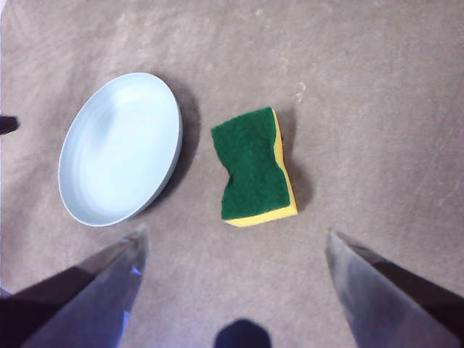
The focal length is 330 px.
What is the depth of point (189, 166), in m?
0.376
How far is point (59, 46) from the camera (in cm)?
59.5
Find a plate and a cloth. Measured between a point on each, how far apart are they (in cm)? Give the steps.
Plate: pixel (119, 148), depth ≈ 42.8 cm
Cloth: pixel (254, 168), depth ≈ 29.6 cm
Offset across the image ≈ 17.2 cm
Depth offset = 42.8 - 29.6 = 13.2 cm
Straight-line distance = sqrt(offset across the image^2 + depth offset^2) = sqrt(17.2^2 + 13.2^2) = 21.7 cm
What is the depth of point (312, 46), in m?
0.341
